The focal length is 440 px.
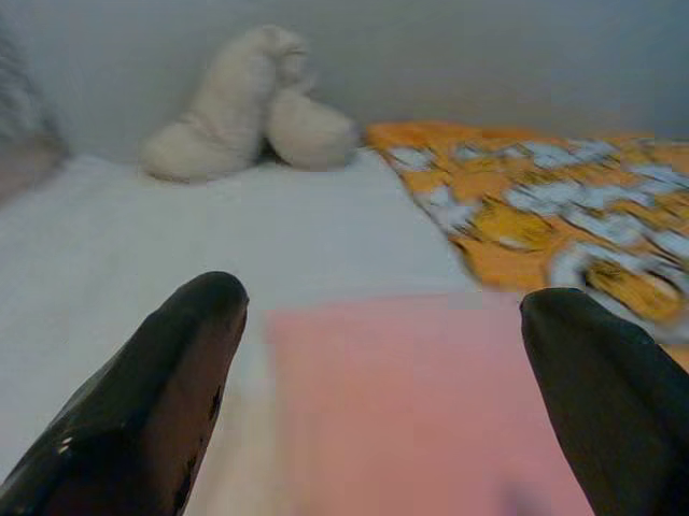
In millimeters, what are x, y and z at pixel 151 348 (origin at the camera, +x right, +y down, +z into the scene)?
(-31, 14, 68)

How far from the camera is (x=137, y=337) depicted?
0.235 ft

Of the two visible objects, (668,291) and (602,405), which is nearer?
(602,405)

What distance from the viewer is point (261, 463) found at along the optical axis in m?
0.314

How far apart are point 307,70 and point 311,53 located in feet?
0.381

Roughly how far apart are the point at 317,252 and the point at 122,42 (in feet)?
2.321

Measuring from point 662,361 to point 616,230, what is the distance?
63.5 centimetres

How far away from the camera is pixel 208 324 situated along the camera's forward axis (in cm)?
8.1

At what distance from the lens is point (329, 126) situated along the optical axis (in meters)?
0.885

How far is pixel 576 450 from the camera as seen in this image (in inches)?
3.23

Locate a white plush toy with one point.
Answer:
(248, 101)

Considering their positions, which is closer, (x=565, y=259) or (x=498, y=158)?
(x=565, y=259)

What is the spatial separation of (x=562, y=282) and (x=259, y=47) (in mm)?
714

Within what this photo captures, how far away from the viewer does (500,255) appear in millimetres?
564

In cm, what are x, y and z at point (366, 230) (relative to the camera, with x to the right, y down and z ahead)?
(2.5, -4.1, 66.0)

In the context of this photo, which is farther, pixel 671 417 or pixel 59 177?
pixel 59 177

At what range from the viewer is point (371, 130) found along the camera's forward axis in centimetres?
108.4

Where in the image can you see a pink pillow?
[420, 398]

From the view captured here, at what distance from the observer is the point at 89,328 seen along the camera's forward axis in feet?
1.519
